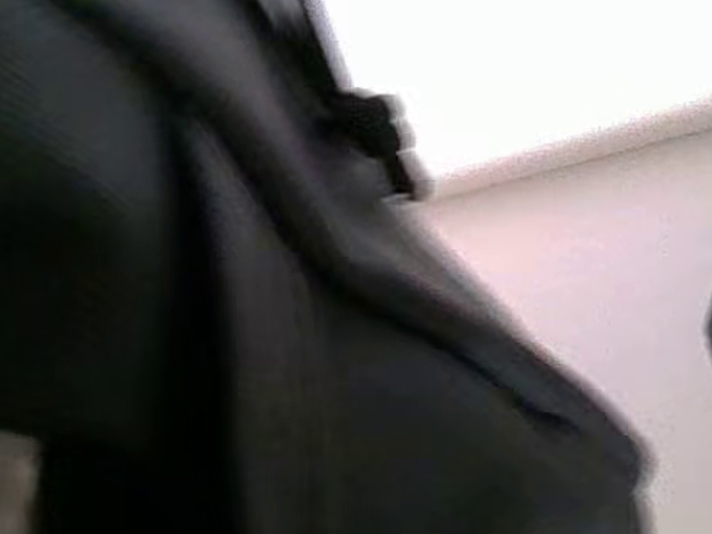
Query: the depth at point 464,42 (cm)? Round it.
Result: 55 centimetres, roughly.
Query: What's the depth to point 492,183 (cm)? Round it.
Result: Around 63 centimetres.
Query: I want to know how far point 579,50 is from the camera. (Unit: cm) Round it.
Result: Close to 56 centimetres.
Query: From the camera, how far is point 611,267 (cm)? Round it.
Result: Close to 59 centimetres.
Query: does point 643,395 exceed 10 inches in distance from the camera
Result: Yes.
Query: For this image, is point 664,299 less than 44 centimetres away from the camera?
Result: No.
